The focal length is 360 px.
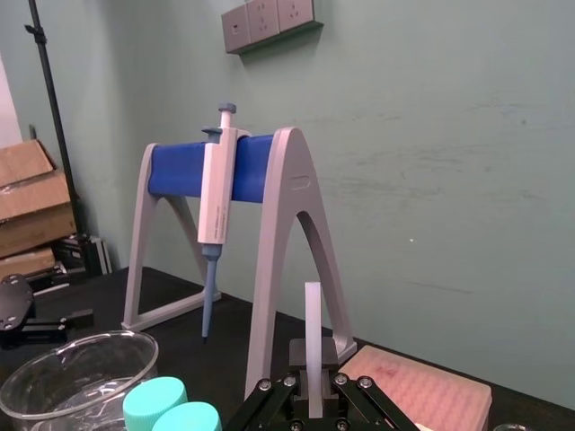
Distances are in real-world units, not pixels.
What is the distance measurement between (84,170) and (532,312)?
1.750m

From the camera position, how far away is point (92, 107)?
1.433m

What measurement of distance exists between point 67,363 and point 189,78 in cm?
90.4

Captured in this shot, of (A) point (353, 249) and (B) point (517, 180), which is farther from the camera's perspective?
(A) point (353, 249)

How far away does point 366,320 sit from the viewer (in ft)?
2.593

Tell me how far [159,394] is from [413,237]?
0.573 metres

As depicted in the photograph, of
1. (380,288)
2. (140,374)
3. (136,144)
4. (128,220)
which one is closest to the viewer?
(140,374)

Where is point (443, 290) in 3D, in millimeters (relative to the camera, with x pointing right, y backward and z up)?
(286, -663, -131)

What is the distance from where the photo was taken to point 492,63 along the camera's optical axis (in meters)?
0.538

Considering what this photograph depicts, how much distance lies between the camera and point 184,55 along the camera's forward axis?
997 mm

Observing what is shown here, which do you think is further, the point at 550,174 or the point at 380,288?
the point at 380,288

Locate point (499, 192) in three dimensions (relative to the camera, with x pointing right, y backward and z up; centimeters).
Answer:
(33.7, -57.0, 4.6)

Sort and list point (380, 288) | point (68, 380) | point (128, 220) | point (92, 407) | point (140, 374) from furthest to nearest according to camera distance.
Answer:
point (128, 220)
point (380, 288)
point (68, 380)
point (140, 374)
point (92, 407)

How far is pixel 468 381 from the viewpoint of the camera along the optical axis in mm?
295

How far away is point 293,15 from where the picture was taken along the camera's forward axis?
70.1cm

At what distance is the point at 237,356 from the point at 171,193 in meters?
0.230

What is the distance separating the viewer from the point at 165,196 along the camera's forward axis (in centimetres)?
53.9

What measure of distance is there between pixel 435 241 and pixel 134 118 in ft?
3.574

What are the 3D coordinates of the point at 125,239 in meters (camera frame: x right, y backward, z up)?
(-0.705, -1.499, -0.077)

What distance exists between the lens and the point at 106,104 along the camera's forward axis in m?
1.355

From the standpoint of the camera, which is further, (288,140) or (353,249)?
(353,249)

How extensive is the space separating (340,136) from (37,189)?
1.440 meters

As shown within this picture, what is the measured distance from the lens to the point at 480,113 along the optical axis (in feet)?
1.849
